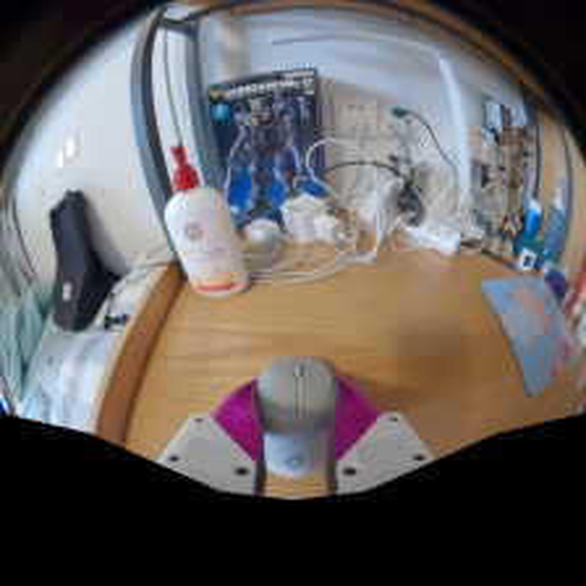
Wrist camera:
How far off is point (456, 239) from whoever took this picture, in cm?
31.5 centimeters
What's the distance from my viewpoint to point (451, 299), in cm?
27.7 centimeters
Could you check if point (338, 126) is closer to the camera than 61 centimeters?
Yes
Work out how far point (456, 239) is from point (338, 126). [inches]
12.8 inches
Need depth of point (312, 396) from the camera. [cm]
12.3 centimeters
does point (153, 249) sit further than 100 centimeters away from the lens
No
